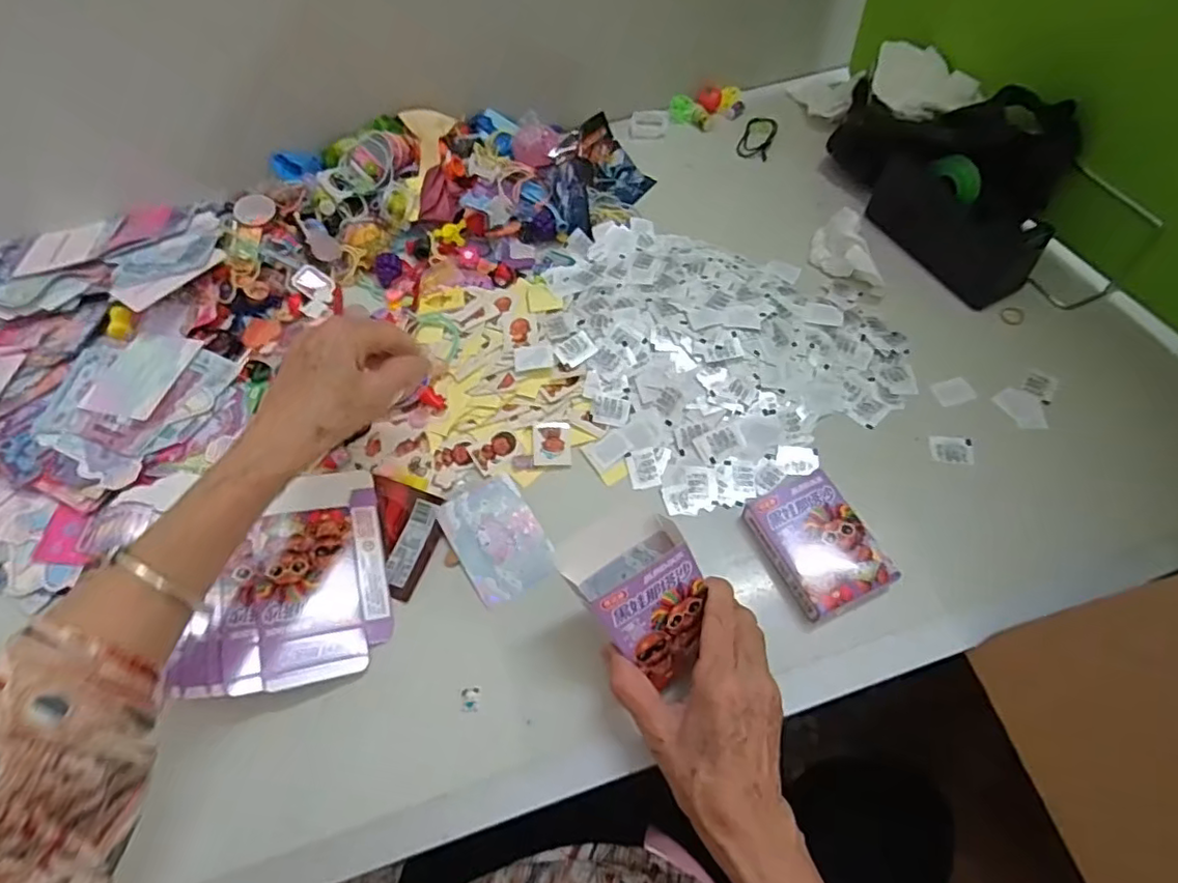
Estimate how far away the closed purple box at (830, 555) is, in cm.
43.3
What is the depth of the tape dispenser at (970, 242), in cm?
54.4
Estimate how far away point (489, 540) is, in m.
0.45
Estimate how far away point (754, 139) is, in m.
0.67
